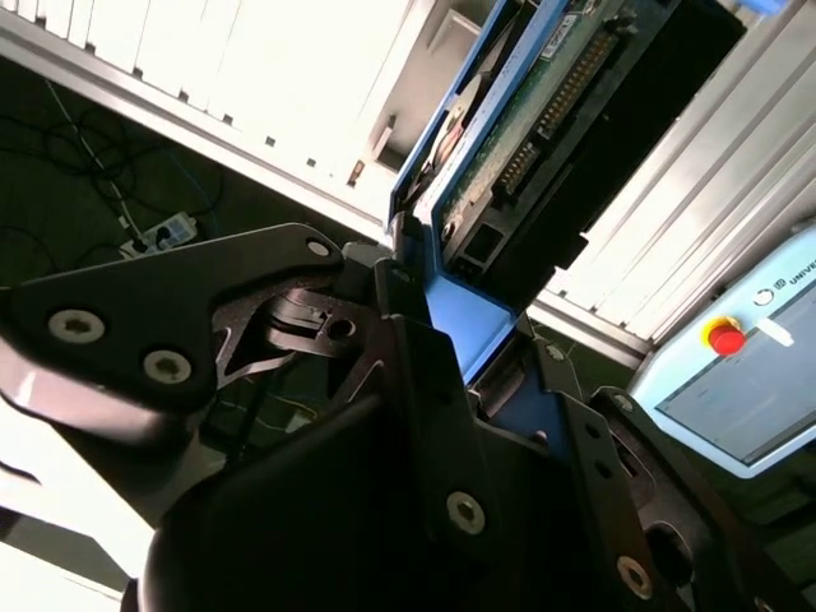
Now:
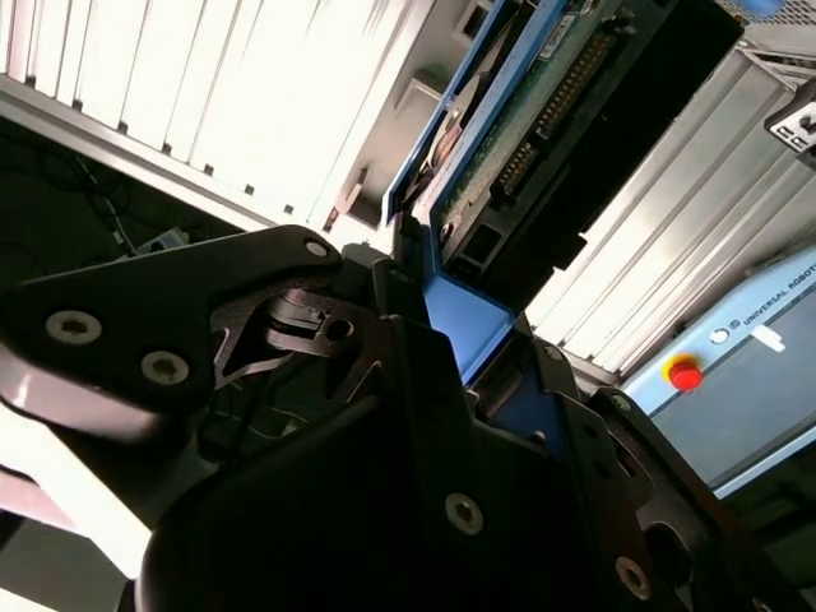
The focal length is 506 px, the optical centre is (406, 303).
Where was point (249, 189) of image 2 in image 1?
[269, 141]
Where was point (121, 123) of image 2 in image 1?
[136, 68]
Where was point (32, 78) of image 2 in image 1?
[42, 18]
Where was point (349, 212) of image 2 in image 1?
[378, 160]
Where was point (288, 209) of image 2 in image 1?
[311, 163]
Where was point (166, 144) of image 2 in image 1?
[183, 92]
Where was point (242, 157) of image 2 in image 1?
[263, 105]
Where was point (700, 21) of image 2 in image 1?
on the gripper
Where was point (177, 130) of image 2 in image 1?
[194, 79]
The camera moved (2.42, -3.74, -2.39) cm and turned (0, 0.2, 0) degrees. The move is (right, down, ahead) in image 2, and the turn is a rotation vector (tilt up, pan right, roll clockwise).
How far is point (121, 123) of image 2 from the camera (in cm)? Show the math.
Same point in image 1: (136, 68)
Lens distortion: small
Without the rotation = (136, 68) rotated by (0, -0.2, 0) degrees = (134, 68)
Shift in y = 68 - 123 = -55 px
Pixels from centre = 68 - 303 = -235 px
Depth = (focal length * move down - pixels from centre * move ahead) / shift = (506 * (-3.74) - (-235) * (-2.39)) / (-55) = (-1892.44 - 561.65) / (-55) = -2454.09 / (-55) = 44.6 cm
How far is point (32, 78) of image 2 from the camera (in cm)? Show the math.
Same point in image 1: (42, 18)
Lens distortion: small
Without the rotation = (42, 18) rotated by (0, -0.2, 0) degrees = (39, 17)
Shift in y = 17 - 78 = -61 px
Pixels from centre = 17 - 303 = -286 px
Depth = (focal length * move down - pixels from centre * move ahead) / shift = (506 * (-3.74) - (-286) * (-2.39)) / (-61) = (-1892.44 - 683.54) / (-61) = -2575.98 / (-61) = 42.2 cm
